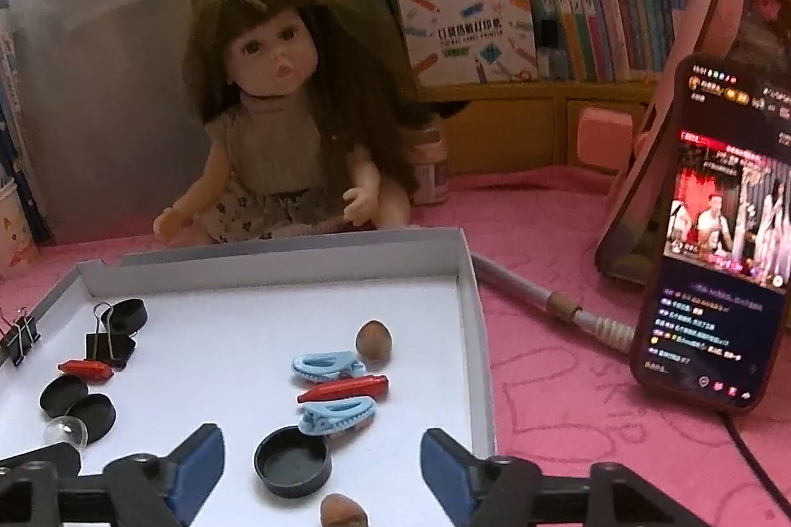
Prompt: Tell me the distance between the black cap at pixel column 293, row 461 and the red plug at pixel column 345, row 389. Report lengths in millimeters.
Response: 46 mm

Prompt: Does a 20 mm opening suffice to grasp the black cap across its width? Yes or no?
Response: no

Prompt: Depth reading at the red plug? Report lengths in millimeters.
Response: 236 mm

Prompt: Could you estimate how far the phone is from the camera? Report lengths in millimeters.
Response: 168 mm

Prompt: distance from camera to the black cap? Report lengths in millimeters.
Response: 212 mm

